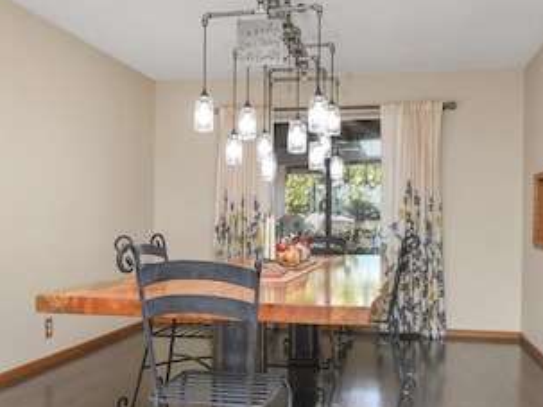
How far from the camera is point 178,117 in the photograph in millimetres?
6351

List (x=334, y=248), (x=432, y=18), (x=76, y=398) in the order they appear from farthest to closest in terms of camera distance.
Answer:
(x=334, y=248)
(x=432, y=18)
(x=76, y=398)

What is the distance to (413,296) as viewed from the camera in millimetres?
5684

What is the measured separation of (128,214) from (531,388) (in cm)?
369

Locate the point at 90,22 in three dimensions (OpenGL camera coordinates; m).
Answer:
(-1.32, 1.31, -4.48)

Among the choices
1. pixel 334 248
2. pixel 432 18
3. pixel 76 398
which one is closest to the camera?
pixel 76 398

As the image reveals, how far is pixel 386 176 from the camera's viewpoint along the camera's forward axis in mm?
5846

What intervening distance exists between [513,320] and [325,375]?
2.35 meters

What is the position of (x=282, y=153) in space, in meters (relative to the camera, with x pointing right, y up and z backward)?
(0.11, 0.50, -6.22)

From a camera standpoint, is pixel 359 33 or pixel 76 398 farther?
pixel 359 33

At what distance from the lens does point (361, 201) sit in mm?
6063

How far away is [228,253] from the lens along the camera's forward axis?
6.15m

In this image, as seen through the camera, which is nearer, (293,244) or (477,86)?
(293,244)

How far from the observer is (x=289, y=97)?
20.1 feet

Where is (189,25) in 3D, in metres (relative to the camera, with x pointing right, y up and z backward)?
(-0.60, 1.29, -4.53)

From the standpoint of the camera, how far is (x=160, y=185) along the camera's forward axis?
6.39 m

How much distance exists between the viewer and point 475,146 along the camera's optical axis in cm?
577

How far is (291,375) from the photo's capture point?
13.8 feet

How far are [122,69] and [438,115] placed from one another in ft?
9.62

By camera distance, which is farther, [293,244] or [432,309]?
[432,309]

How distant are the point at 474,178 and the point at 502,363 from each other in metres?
1.80

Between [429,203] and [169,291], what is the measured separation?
375cm

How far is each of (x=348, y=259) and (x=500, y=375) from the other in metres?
1.35
